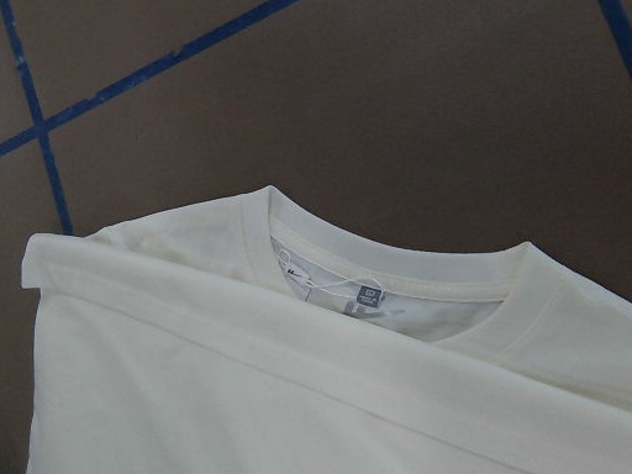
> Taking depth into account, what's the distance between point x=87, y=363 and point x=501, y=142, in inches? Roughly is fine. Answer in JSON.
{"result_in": 13}
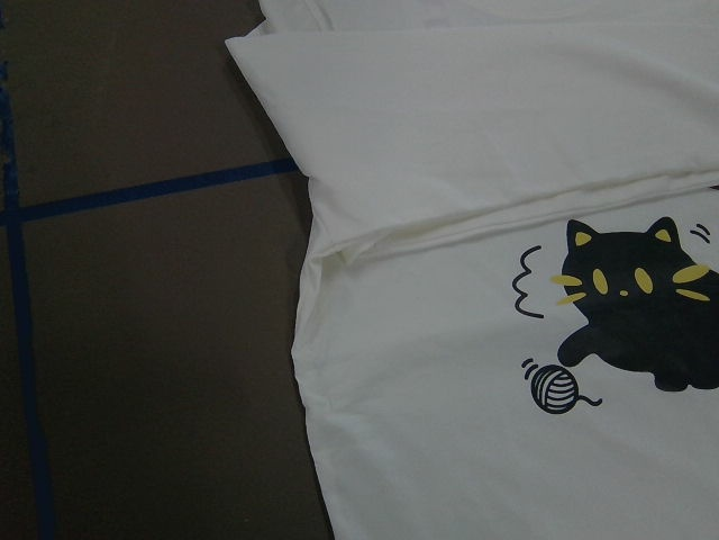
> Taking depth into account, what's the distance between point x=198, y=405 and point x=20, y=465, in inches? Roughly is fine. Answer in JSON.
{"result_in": 4}
